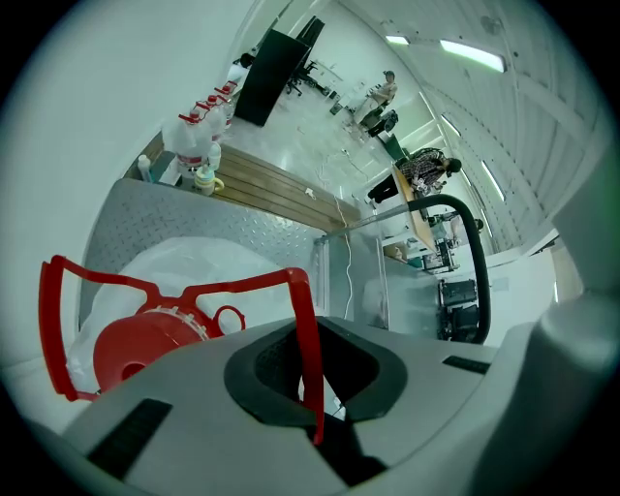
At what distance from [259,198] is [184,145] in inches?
23.85

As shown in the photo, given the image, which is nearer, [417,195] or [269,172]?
[269,172]

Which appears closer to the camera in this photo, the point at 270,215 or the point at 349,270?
the point at 270,215

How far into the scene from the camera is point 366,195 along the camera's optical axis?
236.0cm

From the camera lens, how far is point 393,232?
241.4cm

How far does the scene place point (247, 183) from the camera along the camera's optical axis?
39.58 inches

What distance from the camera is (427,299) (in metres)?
2.092

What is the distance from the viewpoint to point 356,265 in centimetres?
54.7

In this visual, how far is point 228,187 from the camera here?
35.13 inches

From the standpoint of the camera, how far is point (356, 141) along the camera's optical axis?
119.52 inches

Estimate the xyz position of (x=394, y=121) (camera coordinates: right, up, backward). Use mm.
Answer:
(2585, 3676, -3139)

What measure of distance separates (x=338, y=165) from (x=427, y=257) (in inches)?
101.89

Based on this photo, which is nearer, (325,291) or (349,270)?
(325,291)

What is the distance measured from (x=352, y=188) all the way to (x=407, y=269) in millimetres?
1473

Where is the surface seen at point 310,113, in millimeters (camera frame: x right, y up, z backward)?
(68, 2601, -2290)

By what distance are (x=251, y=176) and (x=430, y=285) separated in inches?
138.06

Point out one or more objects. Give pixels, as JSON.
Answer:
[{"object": "red cap", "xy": [140, 348]}]

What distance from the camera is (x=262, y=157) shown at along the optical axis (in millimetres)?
1311
